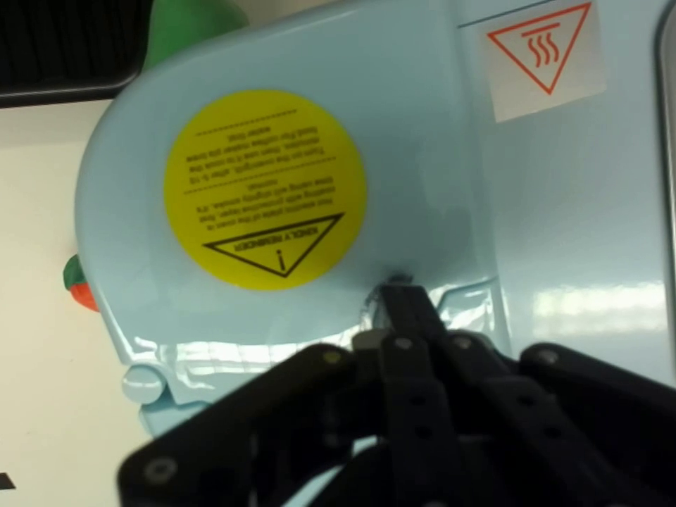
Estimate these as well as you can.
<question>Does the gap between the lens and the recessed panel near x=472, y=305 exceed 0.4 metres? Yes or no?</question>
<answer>no</answer>
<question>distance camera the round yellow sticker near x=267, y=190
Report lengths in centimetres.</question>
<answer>16.4 centimetres</answer>
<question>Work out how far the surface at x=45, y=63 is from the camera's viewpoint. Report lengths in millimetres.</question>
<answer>318 millimetres</answer>
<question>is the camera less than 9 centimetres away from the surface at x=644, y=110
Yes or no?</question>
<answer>no</answer>
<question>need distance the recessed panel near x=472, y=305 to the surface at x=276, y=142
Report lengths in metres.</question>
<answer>0.087 metres</answer>
